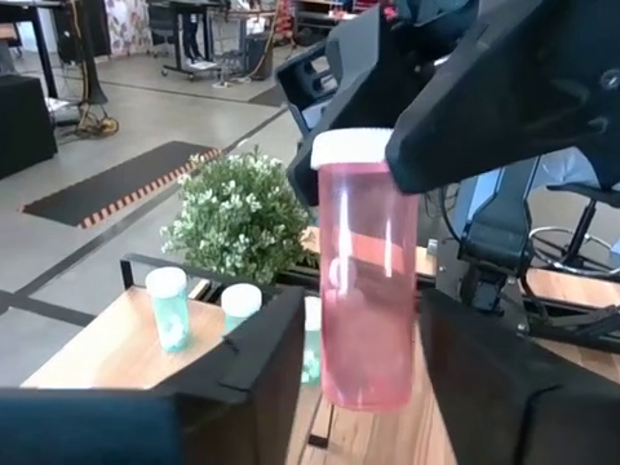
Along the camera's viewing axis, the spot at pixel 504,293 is 0.58 metres out.
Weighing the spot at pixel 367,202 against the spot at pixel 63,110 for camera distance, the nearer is the spot at pixel 367,202.
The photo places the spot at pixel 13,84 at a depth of 2.77 metres.
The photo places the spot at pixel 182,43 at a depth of 5.48 metres.
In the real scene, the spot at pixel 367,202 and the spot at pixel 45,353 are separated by 1.82 metres, point to point.
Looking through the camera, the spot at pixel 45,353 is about 1.56 metres away.
